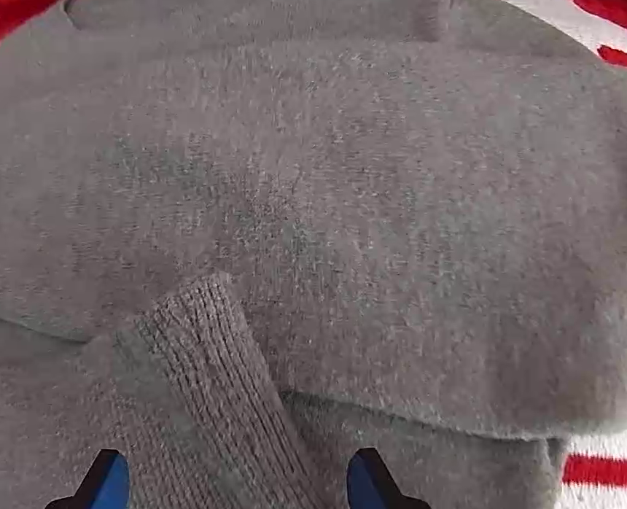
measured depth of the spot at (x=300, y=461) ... 11.8 cm
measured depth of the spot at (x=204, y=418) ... 12.1 cm
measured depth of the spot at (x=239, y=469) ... 11.6 cm
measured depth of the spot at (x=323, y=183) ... 15.2 cm
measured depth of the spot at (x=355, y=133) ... 15.8 cm
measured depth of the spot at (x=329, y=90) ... 16.7 cm
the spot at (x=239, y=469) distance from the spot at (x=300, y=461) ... 1.8 cm
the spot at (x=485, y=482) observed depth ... 11.2 cm
